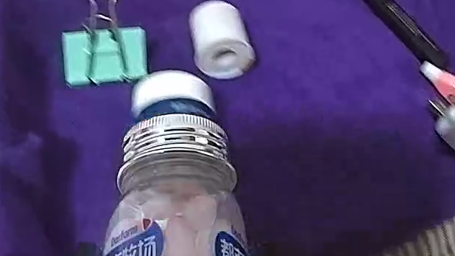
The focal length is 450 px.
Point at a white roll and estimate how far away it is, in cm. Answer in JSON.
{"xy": [224, 52], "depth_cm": 23.1}
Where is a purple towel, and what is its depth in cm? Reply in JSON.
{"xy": [343, 165], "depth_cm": 22.1}
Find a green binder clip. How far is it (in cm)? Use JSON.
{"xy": [106, 52], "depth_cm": 22.6}
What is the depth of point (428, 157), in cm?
23.1
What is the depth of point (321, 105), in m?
0.242
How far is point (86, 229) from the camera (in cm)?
18.7
